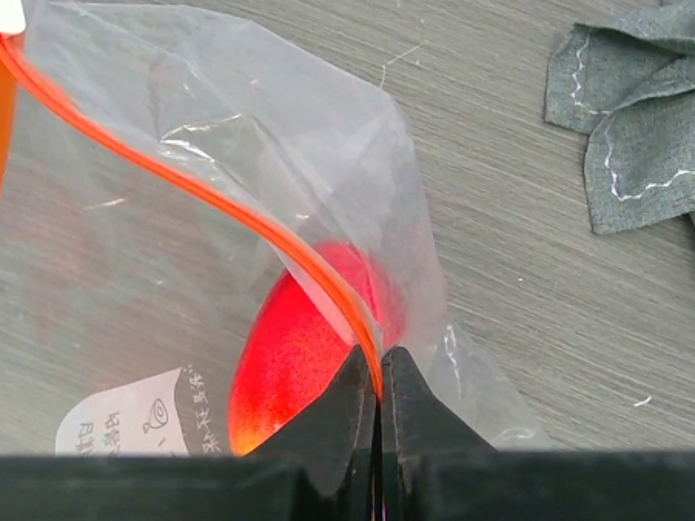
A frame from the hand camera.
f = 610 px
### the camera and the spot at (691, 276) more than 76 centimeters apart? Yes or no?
No.

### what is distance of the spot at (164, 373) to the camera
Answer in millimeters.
Looks like 337 millimeters.

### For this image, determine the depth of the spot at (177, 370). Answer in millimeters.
Depth: 338 millimeters.

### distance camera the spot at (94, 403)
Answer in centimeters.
33.0 centimeters from the camera.

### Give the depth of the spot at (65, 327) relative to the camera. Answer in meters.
Its depth is about 0.344 meters.

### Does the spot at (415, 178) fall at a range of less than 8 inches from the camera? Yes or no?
No.

